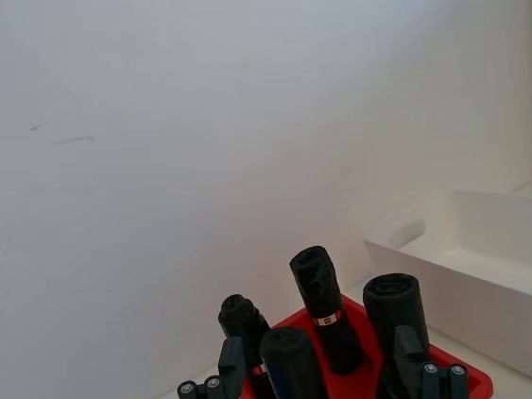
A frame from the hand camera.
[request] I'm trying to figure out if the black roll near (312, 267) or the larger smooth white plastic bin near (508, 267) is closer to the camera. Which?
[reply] the black roll
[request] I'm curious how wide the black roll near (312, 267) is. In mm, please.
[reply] 38 millimetres
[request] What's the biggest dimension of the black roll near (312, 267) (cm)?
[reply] 15.8 centimetres
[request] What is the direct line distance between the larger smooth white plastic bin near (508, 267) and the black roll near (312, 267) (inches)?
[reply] 13.2 inches
